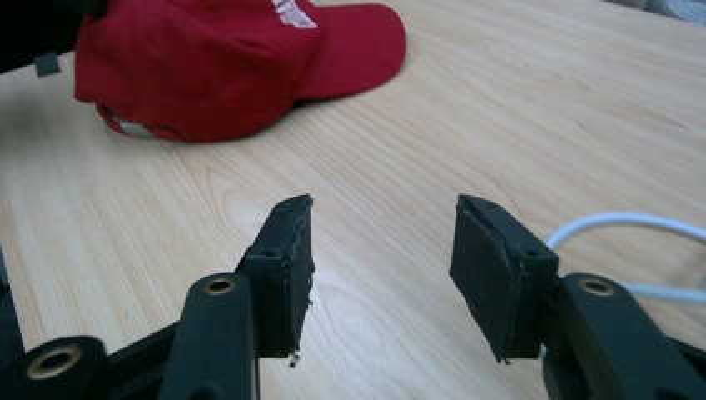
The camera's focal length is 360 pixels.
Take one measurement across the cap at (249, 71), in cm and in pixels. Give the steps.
True span ≈ 25.2 cm
Opposite edges: (75, 71), (398, 71)
Span in pixels = 398 − 75 = 323 px
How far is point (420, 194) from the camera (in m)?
0.23
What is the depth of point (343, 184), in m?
0.24
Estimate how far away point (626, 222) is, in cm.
20.8
